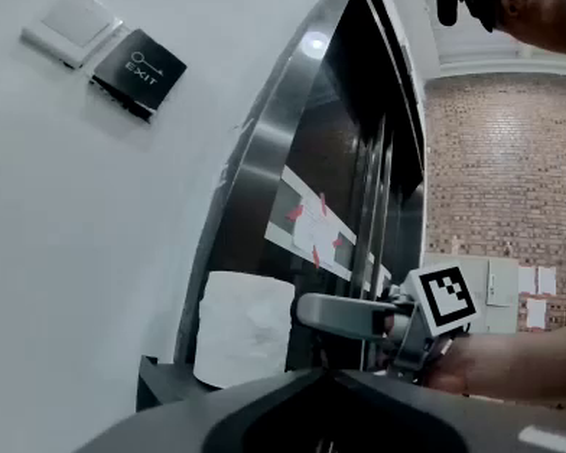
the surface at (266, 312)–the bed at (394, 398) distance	Not in view.
roll pixel	(243, 328)
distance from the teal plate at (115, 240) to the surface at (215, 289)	Teal plate not visible.
